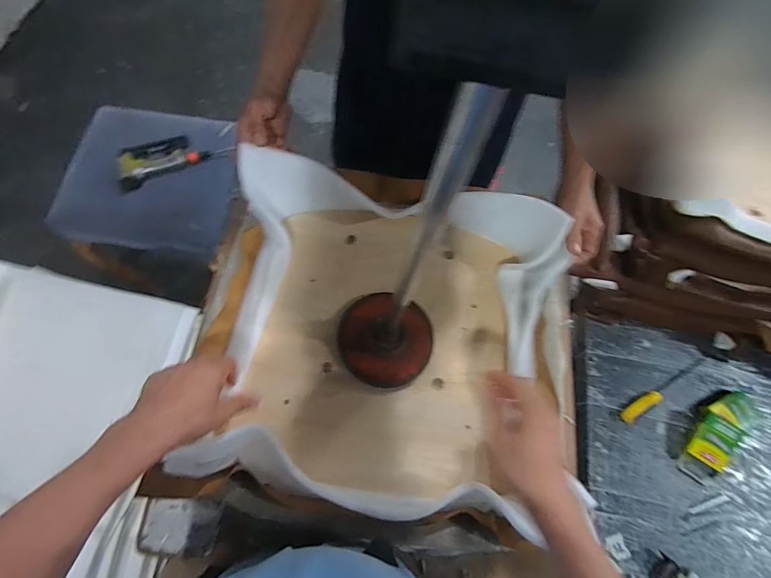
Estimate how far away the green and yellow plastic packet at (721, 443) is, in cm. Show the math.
Edges: (744, 392), (690, 477)
Real size: about 23.4 cm
Size in pixels = sqrt((744 - 690)^2 + (477 - 392)^2) = 101 px
Focal length: about 390 px
Depth = focal length * real size / size in pixels = 390 * 23.4 / 101 = 90.4 cm
